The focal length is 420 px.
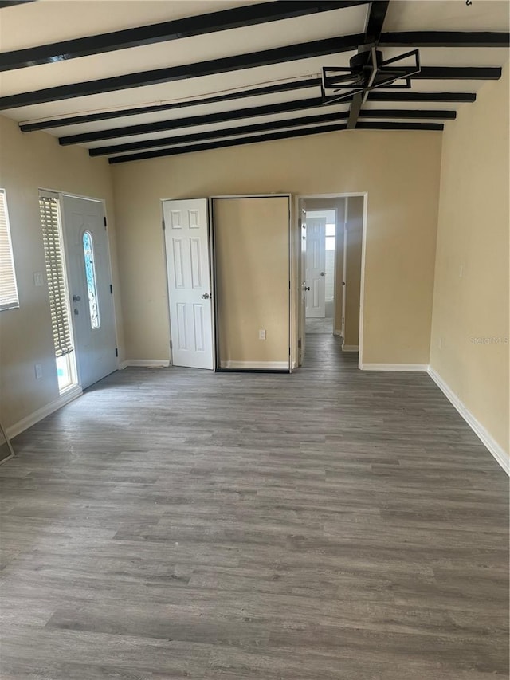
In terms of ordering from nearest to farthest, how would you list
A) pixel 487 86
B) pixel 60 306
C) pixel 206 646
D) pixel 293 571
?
pixel 206 646
pixel 293 571
pixel 487 86
pixel 60 306

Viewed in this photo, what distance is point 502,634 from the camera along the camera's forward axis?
1731 millimetres

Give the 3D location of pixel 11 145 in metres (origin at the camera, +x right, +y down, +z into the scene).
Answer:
(-2.08, -1.66, 3.63)

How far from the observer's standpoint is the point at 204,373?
17.7ft

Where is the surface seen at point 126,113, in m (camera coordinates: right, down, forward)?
(-1.11, -1.95, 3.65)

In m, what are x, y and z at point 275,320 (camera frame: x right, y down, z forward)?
(0.26, -0.24, 5.39)

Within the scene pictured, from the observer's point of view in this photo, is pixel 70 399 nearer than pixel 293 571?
No

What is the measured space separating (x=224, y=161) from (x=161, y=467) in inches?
146

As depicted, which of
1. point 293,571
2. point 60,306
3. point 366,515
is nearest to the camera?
point 293,571

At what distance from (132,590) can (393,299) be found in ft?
13.9

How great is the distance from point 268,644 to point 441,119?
4.77m

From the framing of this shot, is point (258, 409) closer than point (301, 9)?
No

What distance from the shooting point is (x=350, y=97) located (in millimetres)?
3391

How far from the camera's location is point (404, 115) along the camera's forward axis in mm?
4320

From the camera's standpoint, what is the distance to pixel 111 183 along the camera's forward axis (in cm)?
535

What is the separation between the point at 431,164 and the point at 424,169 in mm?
87

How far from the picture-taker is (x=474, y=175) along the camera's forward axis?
12.2 ft

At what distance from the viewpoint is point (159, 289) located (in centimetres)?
556

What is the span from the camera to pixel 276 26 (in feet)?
8.41

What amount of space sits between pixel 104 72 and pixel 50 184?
157 centimetres

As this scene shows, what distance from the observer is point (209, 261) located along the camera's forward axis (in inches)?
207

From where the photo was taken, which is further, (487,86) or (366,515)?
(487,86)

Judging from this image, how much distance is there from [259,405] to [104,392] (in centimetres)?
178
